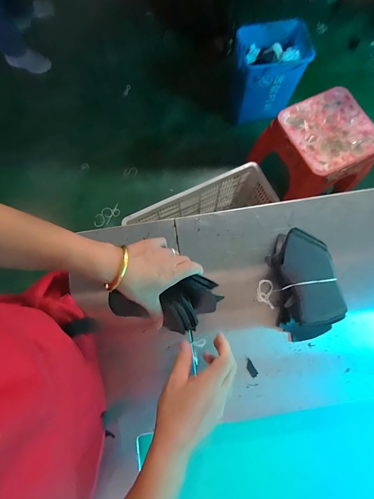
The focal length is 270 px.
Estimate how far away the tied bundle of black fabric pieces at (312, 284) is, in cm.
45.3
